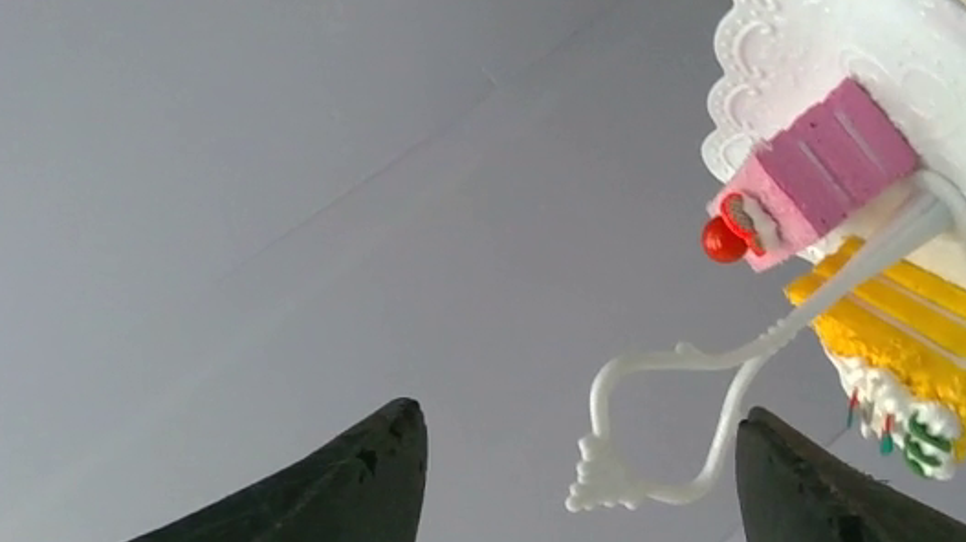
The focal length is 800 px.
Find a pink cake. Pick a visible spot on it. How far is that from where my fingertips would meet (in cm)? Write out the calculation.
Where the fingertips would meet: at (577, 415), depth: about 14.9 cm
Pink cake: at (807, 180), depth: about 19.3 cm
Forward = object depth - fingertip depth = 19.3 - 14.9 = 4.4 cm
Right of the fingertips: about 5.5 cm
Down from the fingertips: about -5.2 cm
Straight-line distance = sqrt(forward^2 + right^2 + down^2) = sqrt(4.4^2 + 5.5^2 + (-5.2)^2) = 8.8 cm
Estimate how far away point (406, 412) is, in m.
0.14
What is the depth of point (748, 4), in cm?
19.9
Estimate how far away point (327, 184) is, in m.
0.56
